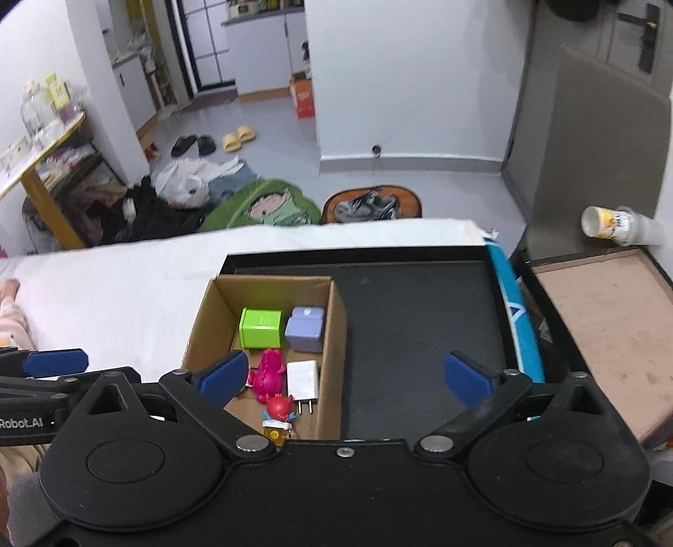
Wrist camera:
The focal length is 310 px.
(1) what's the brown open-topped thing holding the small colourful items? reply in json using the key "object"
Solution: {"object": "cardboard box"}
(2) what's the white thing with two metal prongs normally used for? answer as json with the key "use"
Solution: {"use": "plugging into a wall socket to charge devices"}
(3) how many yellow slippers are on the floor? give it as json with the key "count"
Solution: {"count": 2}
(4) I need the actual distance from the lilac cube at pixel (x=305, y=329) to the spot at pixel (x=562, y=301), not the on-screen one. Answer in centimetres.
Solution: 42.8 cm
